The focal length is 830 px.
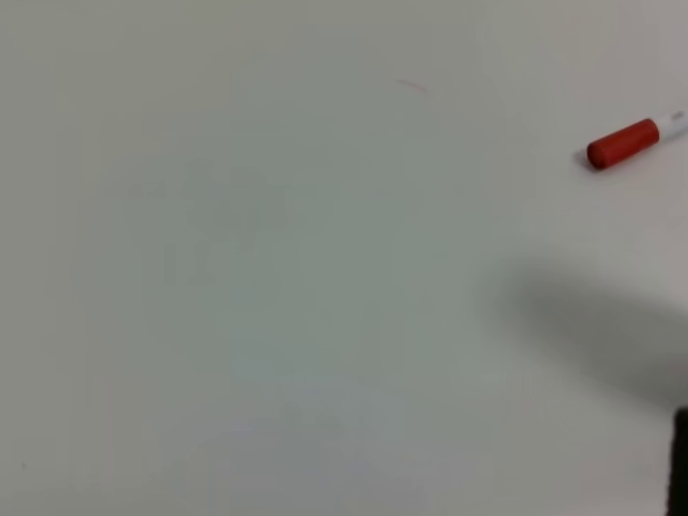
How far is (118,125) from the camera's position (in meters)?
0.551

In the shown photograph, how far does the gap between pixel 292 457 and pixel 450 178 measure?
198 millimetres

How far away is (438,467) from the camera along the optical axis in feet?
1.249

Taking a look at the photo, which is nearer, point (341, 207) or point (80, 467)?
point (80, 467)

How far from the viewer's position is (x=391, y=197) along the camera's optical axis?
0.490m

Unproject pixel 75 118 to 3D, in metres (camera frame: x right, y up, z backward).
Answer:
(-0.181, 0.094, -0.560)

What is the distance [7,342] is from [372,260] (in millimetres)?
202

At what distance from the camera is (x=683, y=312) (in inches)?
16.74

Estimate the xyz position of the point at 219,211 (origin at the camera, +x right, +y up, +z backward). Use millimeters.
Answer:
(-74, 28, -494)

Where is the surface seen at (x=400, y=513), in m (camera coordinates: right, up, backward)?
(0.025, -0.112, -0.368)

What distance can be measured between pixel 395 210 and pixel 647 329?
15.0 centimetres

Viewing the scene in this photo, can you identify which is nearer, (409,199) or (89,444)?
(89,444)

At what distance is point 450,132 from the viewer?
522mm

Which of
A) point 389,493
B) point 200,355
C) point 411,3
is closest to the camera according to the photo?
point 389,493

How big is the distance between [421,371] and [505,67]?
241 mm

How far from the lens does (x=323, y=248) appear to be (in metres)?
0.469

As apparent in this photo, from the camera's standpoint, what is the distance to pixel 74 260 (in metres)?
0.478

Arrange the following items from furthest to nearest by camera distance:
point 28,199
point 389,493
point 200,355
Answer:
point 28,199 > point 200,355 > point 389,493

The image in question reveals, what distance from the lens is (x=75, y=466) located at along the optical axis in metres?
0.394

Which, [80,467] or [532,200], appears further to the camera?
[532,200]

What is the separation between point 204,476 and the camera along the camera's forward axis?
386mm

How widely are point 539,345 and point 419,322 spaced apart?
61mm

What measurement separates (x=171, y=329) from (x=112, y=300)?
42 mm
